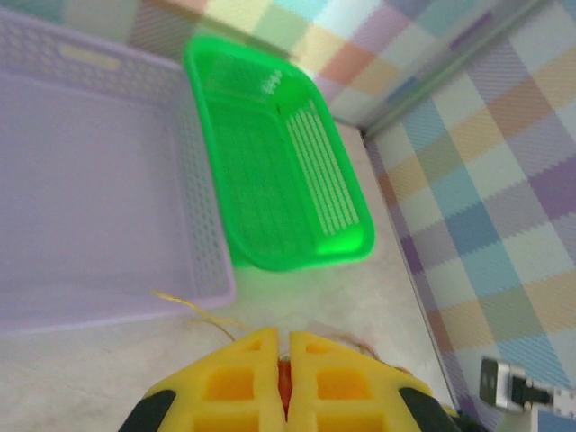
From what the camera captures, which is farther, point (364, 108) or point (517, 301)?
point (364, 108)

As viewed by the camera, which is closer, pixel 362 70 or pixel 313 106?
pixel 313 106

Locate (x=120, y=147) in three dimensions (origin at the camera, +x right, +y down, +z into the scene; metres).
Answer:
(-0.217, -0.093, 0.469)

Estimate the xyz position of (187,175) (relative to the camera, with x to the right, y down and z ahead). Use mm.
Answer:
(-129, -56, 481)

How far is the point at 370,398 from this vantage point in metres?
0.063

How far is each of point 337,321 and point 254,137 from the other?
1.130ft

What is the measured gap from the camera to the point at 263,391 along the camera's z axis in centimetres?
6.4

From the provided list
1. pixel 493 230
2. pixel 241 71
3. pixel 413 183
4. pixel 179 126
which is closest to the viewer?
pixel 179 126

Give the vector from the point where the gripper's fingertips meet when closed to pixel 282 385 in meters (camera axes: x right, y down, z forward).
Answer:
(-0.001, -0.004, -0.027)

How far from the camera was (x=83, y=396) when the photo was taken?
332 millimetres

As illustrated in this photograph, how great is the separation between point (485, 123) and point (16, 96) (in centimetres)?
78.8

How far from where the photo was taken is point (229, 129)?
1.976ft

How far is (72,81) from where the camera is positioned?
1.490ft

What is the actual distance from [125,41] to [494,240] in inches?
29.51

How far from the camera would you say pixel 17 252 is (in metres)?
0.350

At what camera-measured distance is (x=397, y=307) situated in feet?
2.172

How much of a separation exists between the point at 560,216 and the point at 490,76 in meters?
0.309

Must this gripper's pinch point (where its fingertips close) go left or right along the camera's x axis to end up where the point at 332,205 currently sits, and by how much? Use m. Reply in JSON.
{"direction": "right", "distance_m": 0.083}

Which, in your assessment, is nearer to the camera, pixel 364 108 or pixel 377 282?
pixel 377 282

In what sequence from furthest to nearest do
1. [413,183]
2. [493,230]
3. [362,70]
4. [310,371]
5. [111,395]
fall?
[413,183]
[362,70]
[493,230]
[111,395]
[310,371]

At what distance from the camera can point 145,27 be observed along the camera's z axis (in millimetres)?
542

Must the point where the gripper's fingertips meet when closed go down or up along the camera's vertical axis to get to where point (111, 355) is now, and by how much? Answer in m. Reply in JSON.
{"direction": "down", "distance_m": 0.107}

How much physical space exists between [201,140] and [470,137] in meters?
0.575

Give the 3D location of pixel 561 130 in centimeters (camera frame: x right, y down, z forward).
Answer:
(48.6, -15.1, 61.1)

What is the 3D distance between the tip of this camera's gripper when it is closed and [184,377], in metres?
0.032

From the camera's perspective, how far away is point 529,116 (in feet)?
2.135

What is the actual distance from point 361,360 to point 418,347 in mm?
655
